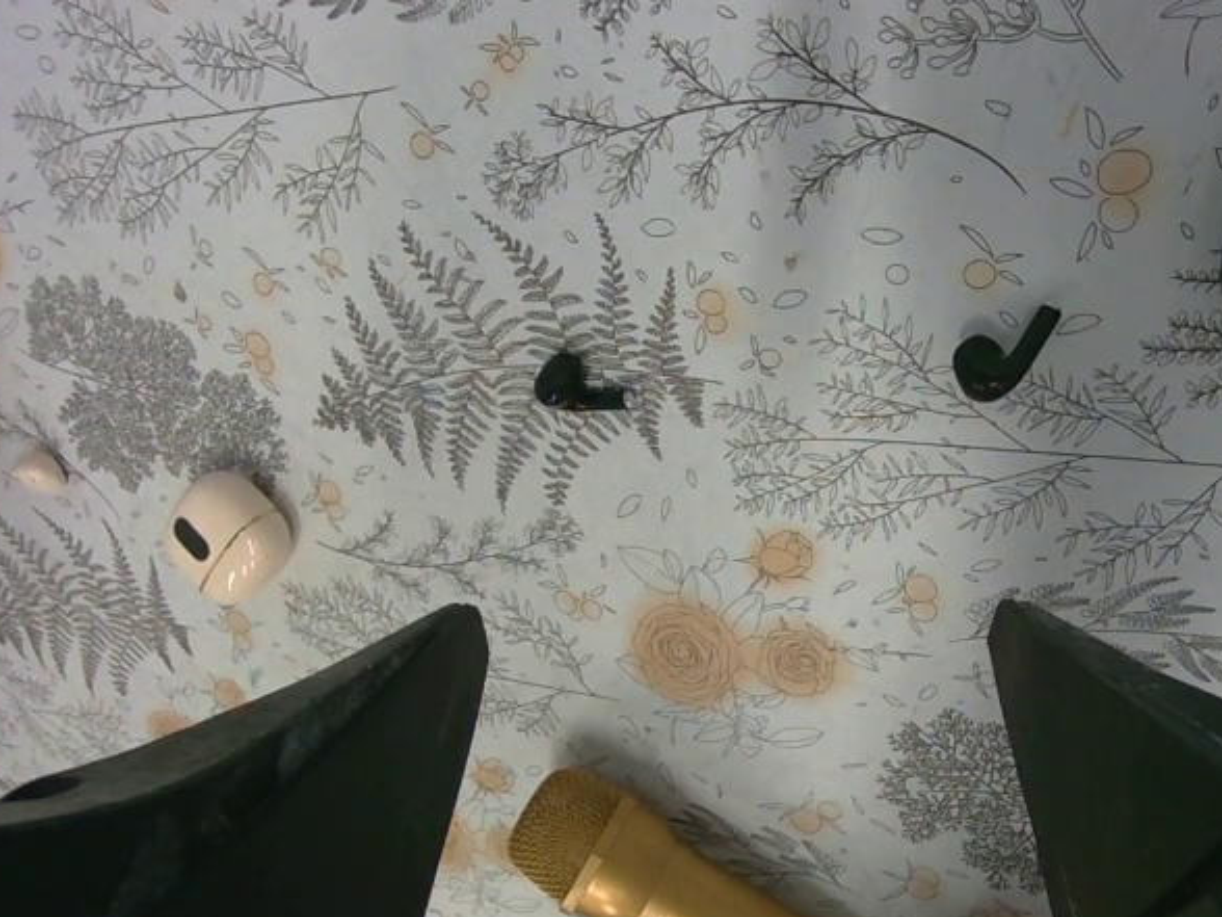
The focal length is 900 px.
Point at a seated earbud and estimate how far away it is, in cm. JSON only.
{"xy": [988, 373], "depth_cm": 24.2}
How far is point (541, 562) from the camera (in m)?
0.327
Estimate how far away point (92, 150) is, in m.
0.323
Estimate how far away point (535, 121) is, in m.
0.267
